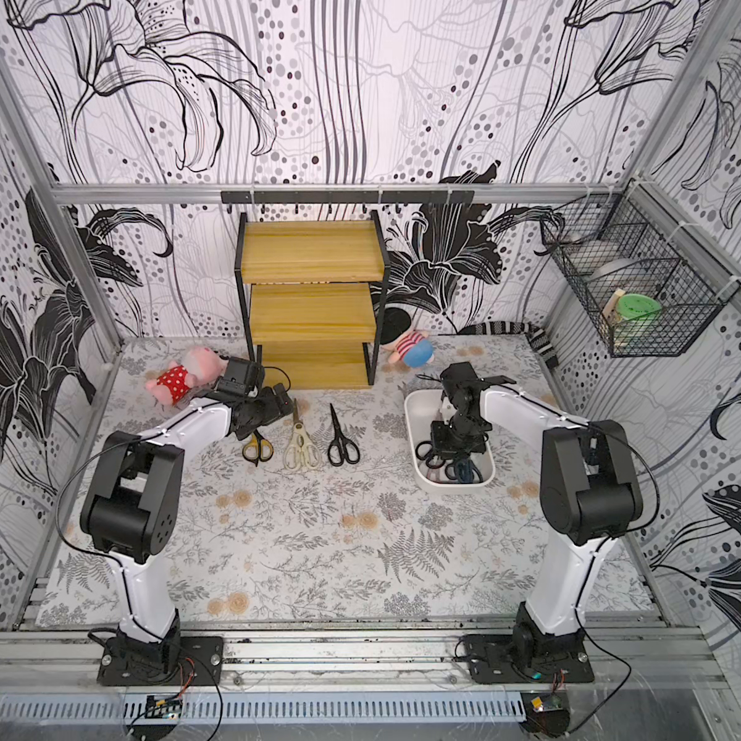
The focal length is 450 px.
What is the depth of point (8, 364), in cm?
83.7
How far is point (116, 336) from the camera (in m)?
1.238
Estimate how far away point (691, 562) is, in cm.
79.5
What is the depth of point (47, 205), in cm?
93.9
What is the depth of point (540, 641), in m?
0.640
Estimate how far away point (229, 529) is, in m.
0.905
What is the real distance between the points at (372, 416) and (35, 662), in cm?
79.6
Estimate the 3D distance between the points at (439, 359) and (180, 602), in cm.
82.7
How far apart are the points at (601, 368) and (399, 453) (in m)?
0.517
